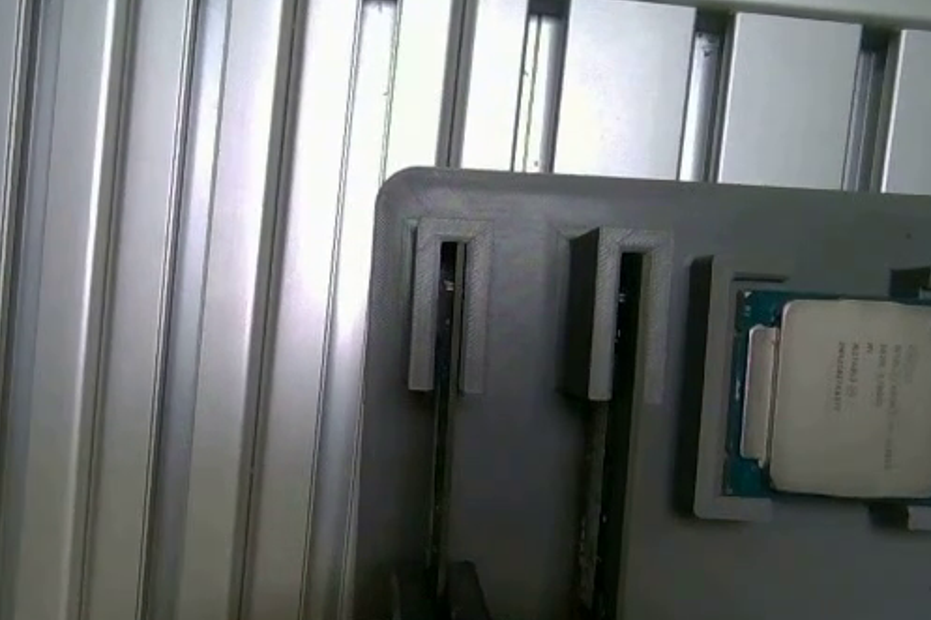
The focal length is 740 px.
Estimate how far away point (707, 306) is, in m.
0.16
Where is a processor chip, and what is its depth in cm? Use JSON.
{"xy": [851, 388], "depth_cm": 15.5}
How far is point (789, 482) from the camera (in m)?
0.16
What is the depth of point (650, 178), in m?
0.17
